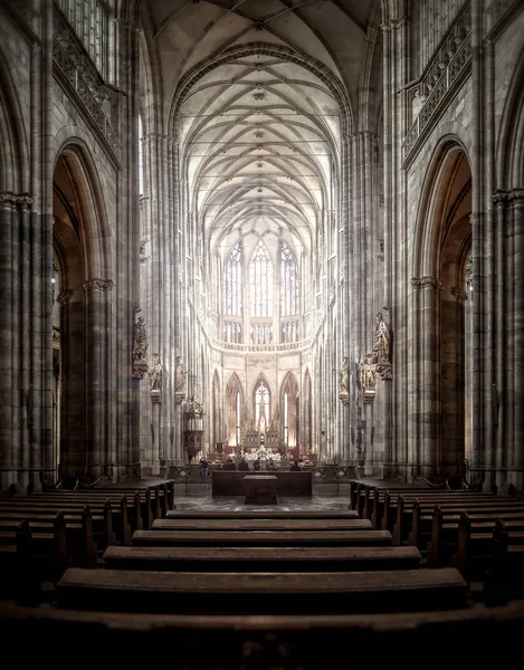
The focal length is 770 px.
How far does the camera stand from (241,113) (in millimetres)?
44031

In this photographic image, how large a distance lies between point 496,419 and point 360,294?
21.0 metres

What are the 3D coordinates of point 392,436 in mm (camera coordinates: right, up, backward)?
(3982, -3080, -23516)

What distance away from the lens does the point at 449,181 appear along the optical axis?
20.9 m

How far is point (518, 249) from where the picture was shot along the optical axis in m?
14.7

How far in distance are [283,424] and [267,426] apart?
146cm

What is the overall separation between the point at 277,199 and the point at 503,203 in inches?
1812

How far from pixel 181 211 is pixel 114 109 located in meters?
19.1

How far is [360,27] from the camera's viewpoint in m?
33.5

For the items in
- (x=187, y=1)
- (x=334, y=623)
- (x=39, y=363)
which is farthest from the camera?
(x=187, y=1)

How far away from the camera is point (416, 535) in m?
9.41

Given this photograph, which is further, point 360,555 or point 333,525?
point 333,525

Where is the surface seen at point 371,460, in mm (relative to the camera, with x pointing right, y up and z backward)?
(4600, -5281, -32438)

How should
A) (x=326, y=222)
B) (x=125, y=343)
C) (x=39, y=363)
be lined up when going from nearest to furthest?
(x=39, y=363)
(x=125, y=343)
(x=326, y=222)

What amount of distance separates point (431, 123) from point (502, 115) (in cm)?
529

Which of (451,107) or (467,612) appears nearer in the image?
(467,612)

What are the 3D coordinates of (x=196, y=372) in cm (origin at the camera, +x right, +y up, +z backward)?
(-436, -248, -5106)

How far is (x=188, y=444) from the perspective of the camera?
40.8 metres

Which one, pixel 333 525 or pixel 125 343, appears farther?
pixel 125 343

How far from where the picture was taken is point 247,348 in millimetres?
71188

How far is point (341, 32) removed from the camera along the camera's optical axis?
34250 millimetres

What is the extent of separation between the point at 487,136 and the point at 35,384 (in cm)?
1024

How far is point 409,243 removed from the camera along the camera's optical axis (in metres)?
23.1
